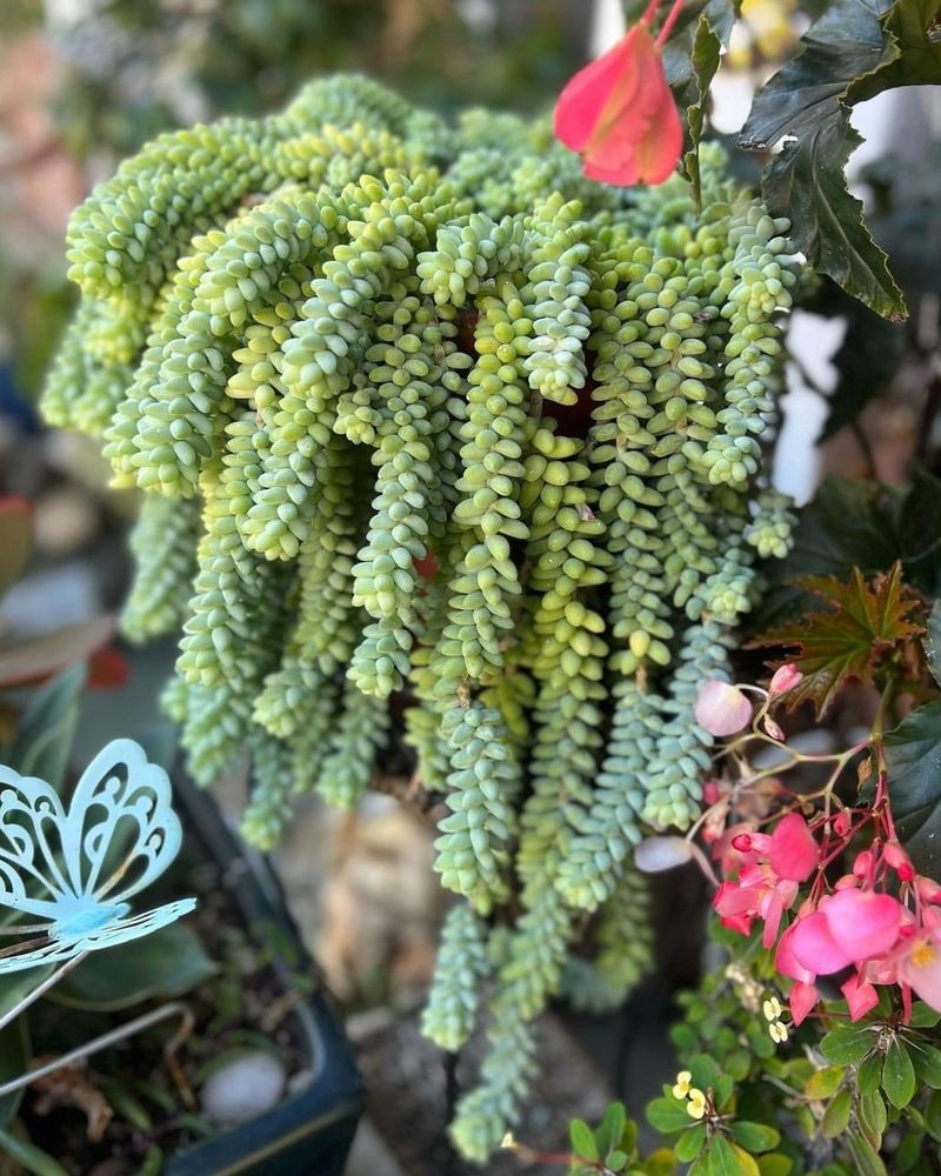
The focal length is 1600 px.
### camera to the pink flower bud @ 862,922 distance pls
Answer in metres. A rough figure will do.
0.44 metres

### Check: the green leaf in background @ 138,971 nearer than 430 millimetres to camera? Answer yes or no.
no

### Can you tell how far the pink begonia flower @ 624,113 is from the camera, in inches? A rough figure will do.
18 inches

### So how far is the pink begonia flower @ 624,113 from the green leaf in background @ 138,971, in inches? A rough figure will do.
14 inches

